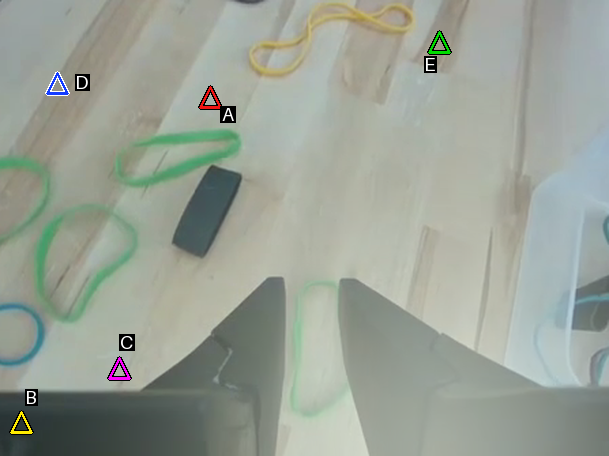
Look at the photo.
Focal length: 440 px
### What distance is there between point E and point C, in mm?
318 millimetres

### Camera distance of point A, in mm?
290 millimetres

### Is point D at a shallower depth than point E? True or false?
true

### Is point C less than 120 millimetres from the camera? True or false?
false

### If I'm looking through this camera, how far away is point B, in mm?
34 millimetres

